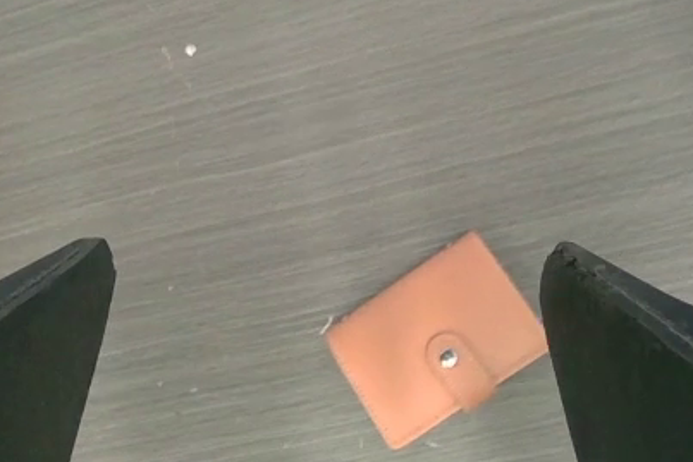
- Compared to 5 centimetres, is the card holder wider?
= yep
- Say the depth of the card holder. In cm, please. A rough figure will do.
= 40
